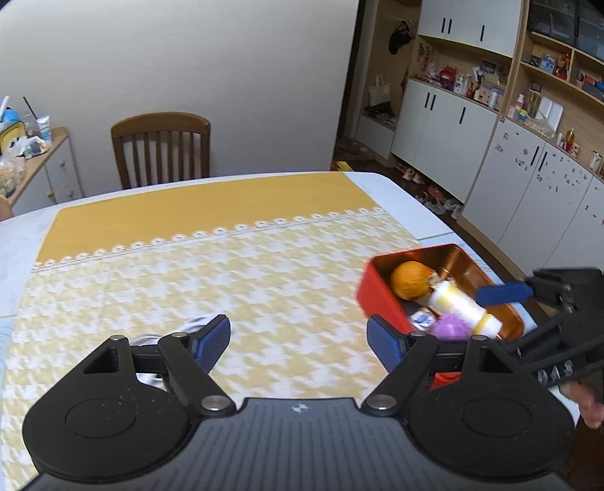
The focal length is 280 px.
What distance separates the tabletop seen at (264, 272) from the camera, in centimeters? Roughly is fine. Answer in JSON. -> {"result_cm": 40}
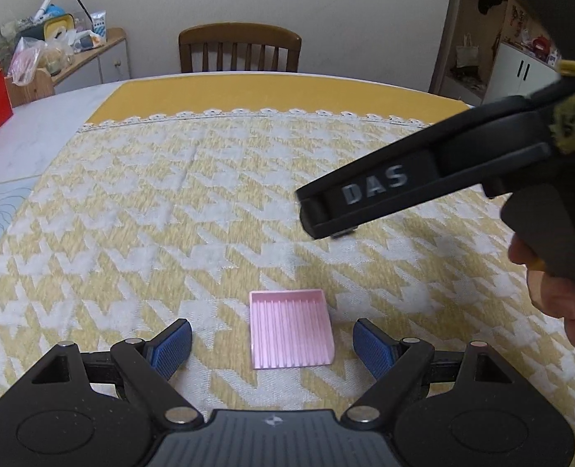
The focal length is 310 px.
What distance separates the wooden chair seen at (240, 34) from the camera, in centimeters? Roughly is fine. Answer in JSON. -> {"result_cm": 91}
